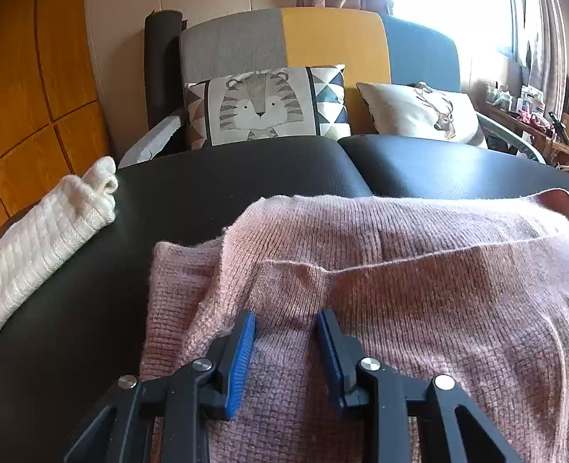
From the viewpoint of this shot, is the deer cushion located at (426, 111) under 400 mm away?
no
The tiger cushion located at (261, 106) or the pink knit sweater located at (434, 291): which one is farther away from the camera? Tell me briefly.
My answer is the tiger cushion.
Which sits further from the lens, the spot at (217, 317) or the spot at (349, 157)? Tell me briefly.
The spot at (349, 157), I'd say.
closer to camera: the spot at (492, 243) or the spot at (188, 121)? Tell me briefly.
Should be the spot at (492, 243).
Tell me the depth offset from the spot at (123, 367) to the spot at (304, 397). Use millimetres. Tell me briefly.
About -37 mm.
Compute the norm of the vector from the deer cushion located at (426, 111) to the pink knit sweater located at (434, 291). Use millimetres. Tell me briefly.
It comes to 814 mm.
